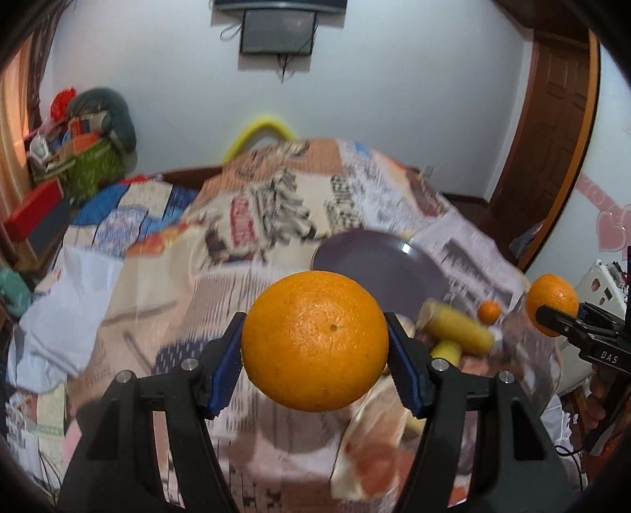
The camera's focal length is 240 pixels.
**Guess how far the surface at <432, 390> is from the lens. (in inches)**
About 2.5 in

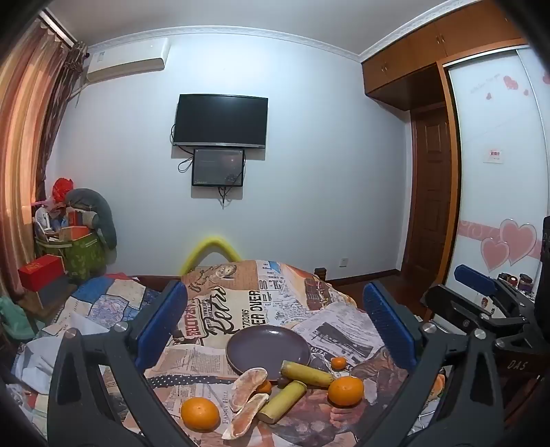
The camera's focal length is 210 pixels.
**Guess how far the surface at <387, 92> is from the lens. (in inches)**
About 64.1 in

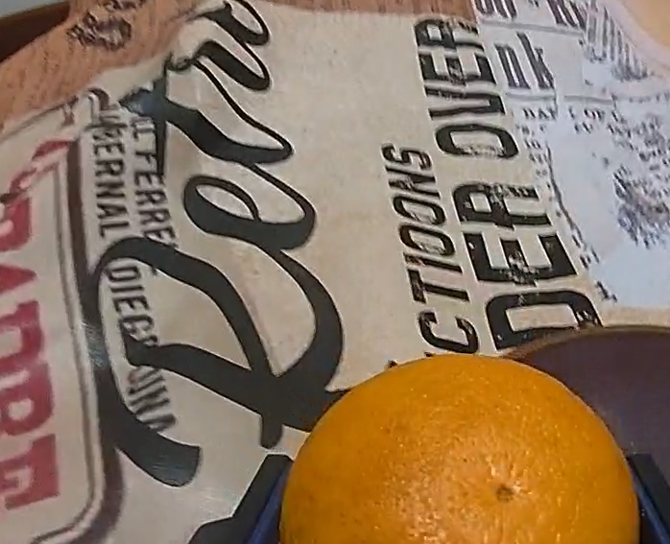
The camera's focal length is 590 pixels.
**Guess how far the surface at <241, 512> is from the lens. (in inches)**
About 3.6 in

